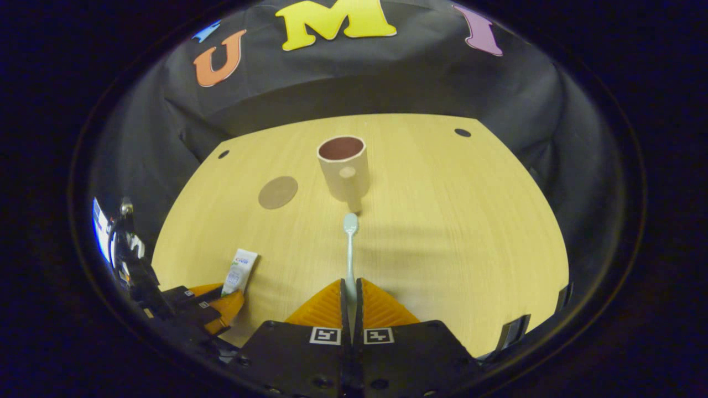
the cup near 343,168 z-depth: 9.4 in
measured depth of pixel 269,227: 11.8 in
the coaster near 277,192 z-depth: 13.8 in
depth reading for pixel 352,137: 10.3 in
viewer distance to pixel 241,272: 9.2 in
